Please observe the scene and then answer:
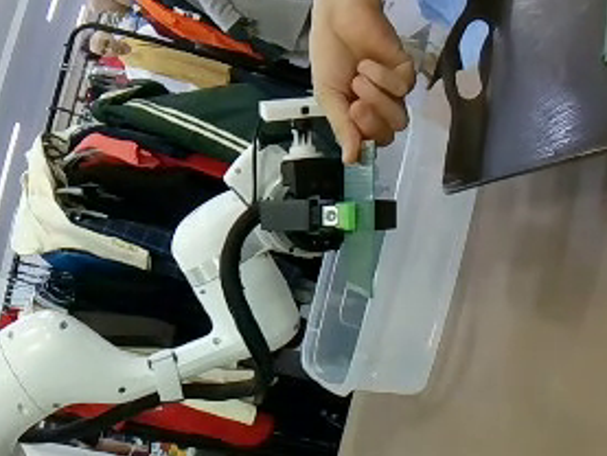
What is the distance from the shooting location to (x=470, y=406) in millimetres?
727

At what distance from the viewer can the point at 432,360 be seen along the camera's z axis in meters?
0.82

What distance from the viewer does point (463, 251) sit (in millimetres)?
822

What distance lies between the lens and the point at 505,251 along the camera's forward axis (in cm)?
74.2

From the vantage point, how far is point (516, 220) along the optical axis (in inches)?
29.08

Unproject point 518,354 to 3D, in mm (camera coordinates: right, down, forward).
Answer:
(188, 105, 672)

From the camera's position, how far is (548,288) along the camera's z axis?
64.9 centimetres

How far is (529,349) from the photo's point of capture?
25.76 inches

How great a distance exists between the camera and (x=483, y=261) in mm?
785

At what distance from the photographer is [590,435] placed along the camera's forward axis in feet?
1.77
